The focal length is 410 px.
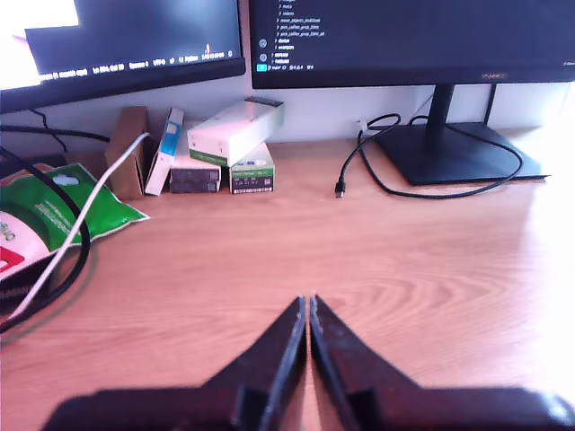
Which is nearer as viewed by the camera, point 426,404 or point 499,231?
point 426,404

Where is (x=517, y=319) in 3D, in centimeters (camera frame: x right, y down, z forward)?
(16.7, 7.4, 30.5)

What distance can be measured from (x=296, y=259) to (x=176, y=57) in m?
0.211

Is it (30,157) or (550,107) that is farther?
(550,107)

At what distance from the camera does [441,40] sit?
43.6 cm

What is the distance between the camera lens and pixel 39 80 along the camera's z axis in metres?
0.303

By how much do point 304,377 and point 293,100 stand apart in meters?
0.486

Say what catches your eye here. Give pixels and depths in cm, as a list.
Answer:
- green packet [54, 215]: 36.6 cm
- worktop [377, 268]: 35.0 cm

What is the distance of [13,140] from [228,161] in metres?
0.294

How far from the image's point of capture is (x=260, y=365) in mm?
88

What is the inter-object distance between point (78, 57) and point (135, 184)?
143 millimetres

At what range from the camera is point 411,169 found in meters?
0.498

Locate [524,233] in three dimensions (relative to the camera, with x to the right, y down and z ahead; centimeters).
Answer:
(22.7, 1.2, 40.3)

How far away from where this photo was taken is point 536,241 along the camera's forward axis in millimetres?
390

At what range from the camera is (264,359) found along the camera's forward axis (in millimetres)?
90

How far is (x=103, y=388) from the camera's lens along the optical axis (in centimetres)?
24.8

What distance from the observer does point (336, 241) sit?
38.3 cm

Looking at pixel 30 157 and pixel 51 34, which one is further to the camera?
pixel 30 157
